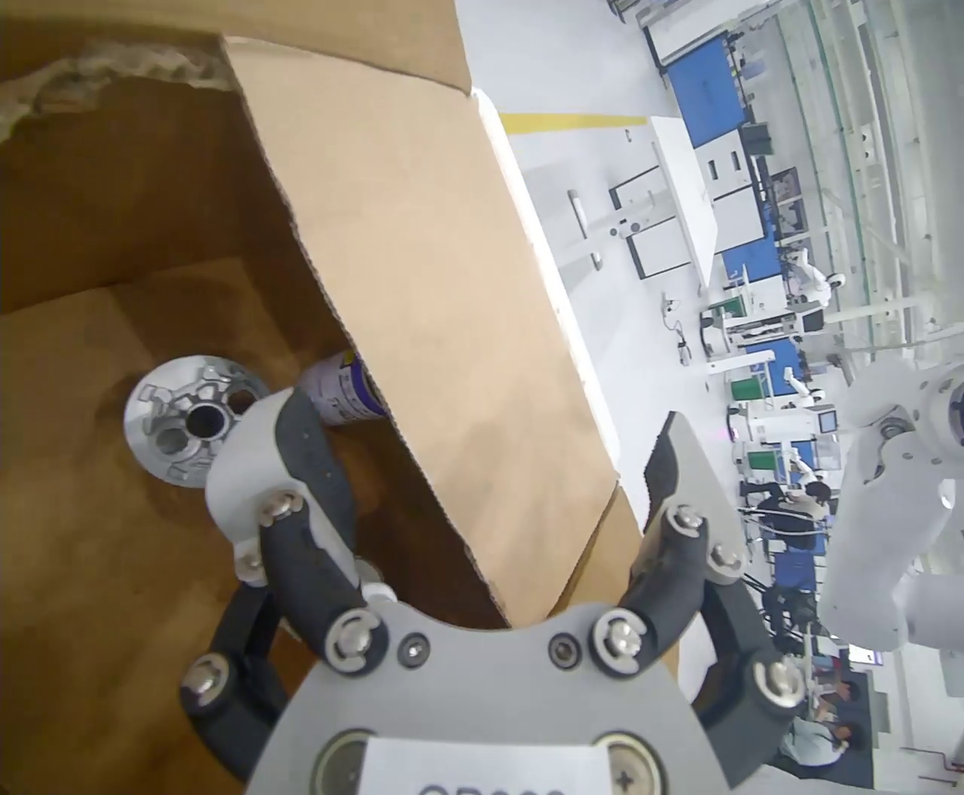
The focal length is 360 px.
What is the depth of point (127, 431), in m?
0.14
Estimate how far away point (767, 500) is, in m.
4.67
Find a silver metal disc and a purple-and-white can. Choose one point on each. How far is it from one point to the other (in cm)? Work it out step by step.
Silver metal disc: at (181, 421), depth ≈ 14.8 cm
Purple-and-white can: at (343, 391), depth ≈ 19.3 cm
Difference across the image ≈ 5.4 cm
Depth difference = 19.3 - 14.8 = 4.5 cm
Distance = √(difference across the image² + depth difference²) = √(5.4² + 4.5²) = 7.0 cm
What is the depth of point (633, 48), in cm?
362.7
